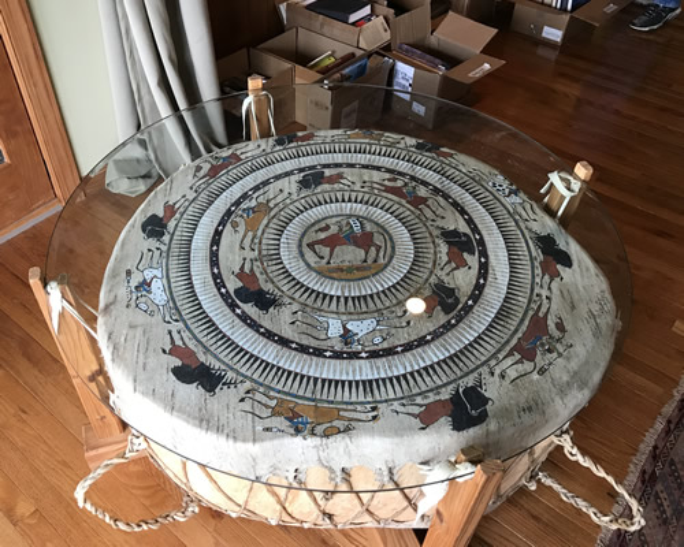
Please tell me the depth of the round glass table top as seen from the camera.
~1.80 meters
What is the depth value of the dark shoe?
~4.09 meters
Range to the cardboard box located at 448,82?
~3.17 meters
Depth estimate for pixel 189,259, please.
~1.83 meters
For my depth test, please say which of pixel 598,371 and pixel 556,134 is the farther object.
Pixel 556,134
